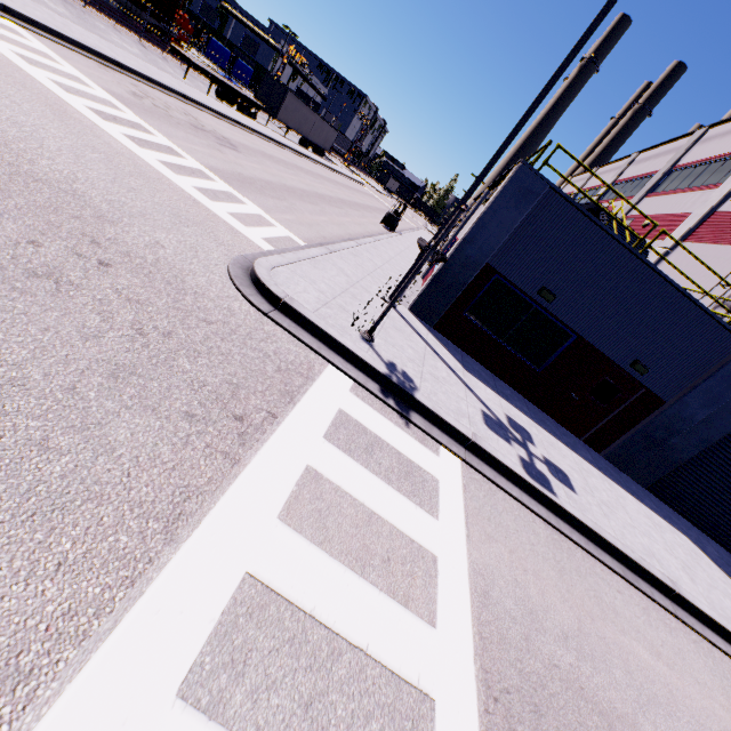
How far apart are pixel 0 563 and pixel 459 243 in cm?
1070

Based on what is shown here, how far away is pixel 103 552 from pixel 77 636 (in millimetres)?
480

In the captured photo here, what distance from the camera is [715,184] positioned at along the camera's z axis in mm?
16656

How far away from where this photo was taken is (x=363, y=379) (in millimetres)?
6438

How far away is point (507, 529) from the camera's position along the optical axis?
564 centimetres

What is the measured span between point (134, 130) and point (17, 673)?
39.0ft

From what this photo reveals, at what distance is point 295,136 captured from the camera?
160 feet

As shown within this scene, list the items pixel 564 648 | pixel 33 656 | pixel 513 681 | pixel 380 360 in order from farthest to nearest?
pixel 380 360 > pixel 564 648 > pixel 513 681 > pixel 33 656

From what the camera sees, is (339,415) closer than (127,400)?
No

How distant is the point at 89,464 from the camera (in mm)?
2793

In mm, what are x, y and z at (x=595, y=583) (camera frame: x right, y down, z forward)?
(3773, 3567, 5992)

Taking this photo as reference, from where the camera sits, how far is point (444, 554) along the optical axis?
172 inches

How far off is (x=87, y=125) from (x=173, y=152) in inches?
97.1

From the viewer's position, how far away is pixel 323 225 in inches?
593

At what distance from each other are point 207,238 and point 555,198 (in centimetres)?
885

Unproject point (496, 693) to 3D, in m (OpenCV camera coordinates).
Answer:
(1.20, 3.02, 3.37)

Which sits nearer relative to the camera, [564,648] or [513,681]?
[513,681]

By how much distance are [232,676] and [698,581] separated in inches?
417

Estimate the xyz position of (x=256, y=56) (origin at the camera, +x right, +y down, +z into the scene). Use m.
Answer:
(-21.92, -62.08, 73.44)

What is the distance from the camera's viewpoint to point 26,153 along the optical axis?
565 cm

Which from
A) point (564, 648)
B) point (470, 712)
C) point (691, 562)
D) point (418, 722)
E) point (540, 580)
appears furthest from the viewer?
point (691, 562)

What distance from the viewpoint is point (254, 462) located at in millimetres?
3736

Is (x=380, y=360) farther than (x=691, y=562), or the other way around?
(x=691, y=562)
